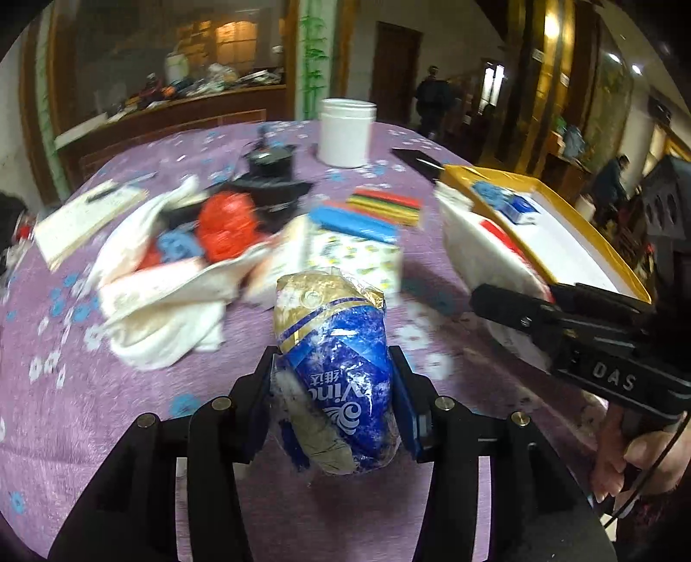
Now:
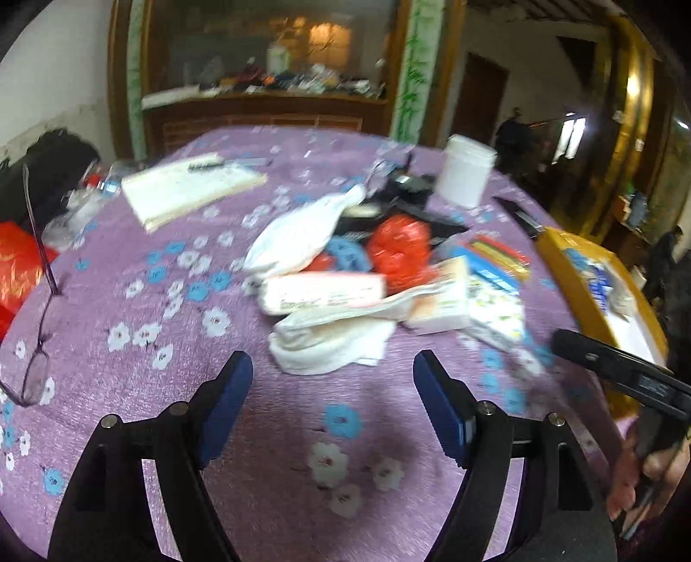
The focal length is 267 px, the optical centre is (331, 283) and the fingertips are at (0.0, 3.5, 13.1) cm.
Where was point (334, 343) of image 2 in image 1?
[161, 333]
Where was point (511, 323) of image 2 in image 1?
[377, 274]
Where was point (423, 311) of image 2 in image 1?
[256, 283]
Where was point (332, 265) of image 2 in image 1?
[159, 259]
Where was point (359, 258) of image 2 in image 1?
[191, 246]
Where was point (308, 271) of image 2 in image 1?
[138, 270]
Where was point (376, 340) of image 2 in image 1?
[208, 323]
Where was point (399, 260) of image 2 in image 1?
[225, 237]
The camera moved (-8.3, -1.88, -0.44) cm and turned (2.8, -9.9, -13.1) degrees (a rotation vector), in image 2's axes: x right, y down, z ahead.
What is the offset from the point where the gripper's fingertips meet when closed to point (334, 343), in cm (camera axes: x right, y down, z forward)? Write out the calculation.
In image 1: (161, 333)
Lens distortion: too large to triangulate
Depth ≈ 15.5 cm
Right of the camera = (x - centre x) · depth / focal length = (334 - 331) · 15.5 / 267 = 0.2 cm
Down from the camera = (y - centre y) · depth / focal length = (343 - 283) · 15.5 / 267 = 3.5 cm
Offset = (right, down, depth) - fingertips = (0.2, 3.5, 15.5) - (0.0, 3.5, 13.1) = (0.2, 0.0, 2.4) cm
Would closing now pinch that exact spot? no
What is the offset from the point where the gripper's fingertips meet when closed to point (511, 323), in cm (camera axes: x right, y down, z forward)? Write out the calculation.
In image 1: (377, 274)
Lens distortion: too large to triangulate
Depth ≈ 18.1 cm
Right of the camera ≈ 14.7 cm
Down from the camera ≈ 3.2 cm
Offset = (right, down, depth) - fingertips = (14.7, 3.2, 18.1) - (0.0, 3.5, 13.1) = (14.7, -0.3, 5.0) cm
Would closing now pinch that exact spot? no
